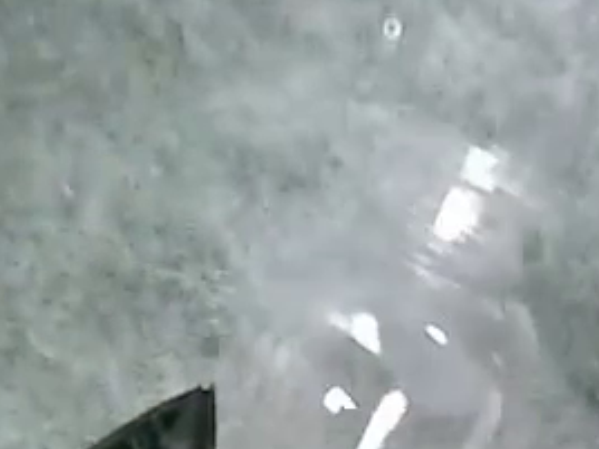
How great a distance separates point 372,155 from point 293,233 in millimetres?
17

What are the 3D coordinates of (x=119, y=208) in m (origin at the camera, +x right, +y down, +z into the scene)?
(-0.027, -0.002, 0.150)

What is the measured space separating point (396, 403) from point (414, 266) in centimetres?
2.2

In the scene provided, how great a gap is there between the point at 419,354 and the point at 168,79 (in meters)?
0.056

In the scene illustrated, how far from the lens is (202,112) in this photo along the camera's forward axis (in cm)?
14.7

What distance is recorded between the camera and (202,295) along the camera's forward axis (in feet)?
0.503

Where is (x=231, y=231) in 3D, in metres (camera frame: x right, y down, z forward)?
(-0.010, 0.001, 0.151)

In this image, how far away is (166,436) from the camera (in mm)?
117

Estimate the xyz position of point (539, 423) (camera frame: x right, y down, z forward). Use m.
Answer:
(0.038, 0.031, 0.156)

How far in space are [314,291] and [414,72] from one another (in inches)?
1.41

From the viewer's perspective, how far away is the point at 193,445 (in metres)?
0.116

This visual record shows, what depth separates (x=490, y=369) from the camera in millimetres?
154

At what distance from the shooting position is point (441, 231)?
0.150 meters

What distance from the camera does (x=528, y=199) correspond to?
0.148 meters

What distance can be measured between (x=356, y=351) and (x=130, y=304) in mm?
35

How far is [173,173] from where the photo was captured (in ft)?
0.489

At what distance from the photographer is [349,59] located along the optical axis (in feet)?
0.474

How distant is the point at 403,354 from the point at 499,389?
16mm
